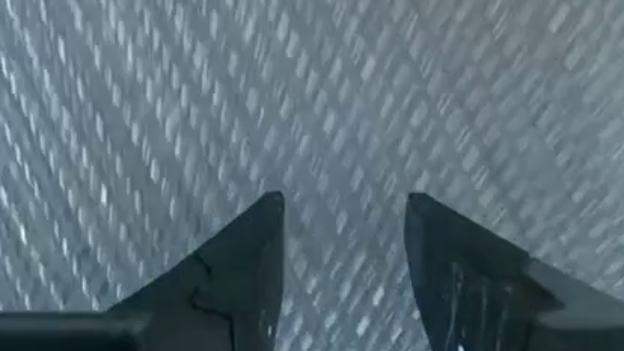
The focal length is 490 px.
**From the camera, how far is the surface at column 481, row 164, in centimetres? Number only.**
12.3

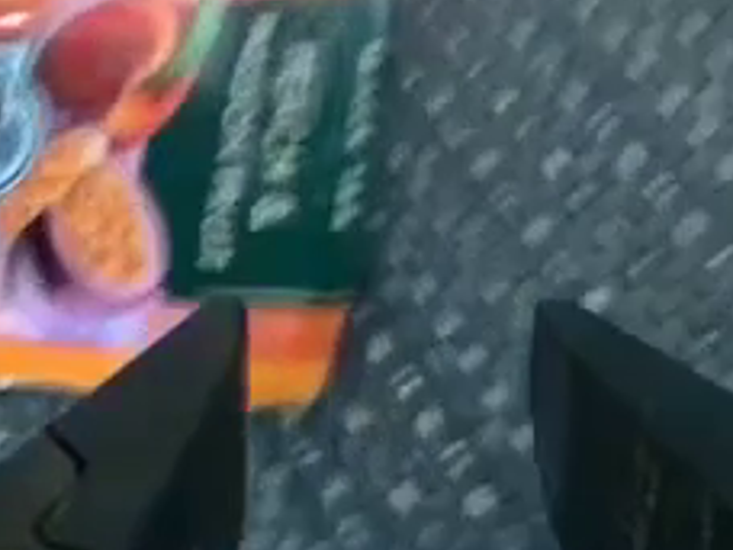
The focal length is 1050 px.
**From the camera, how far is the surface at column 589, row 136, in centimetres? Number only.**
12.4

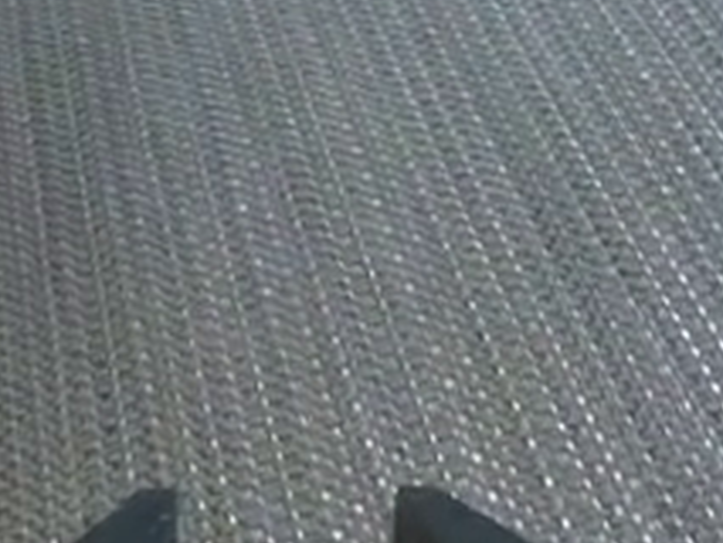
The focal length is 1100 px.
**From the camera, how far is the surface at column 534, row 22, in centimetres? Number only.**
37.2

